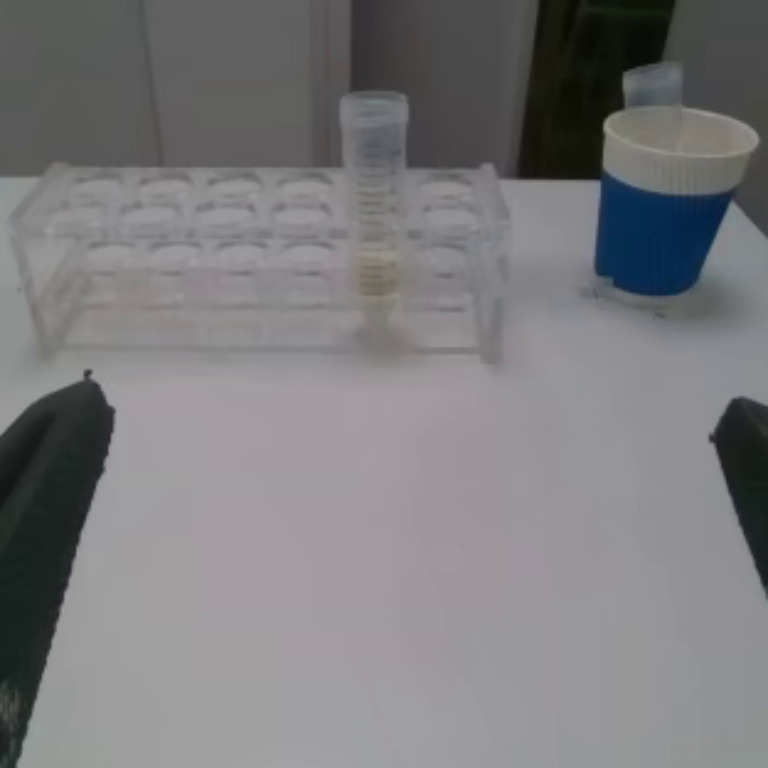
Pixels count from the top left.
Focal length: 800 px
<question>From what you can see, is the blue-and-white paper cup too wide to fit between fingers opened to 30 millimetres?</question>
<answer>Yep.</answer>
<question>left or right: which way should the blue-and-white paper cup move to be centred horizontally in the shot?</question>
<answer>left</answer>
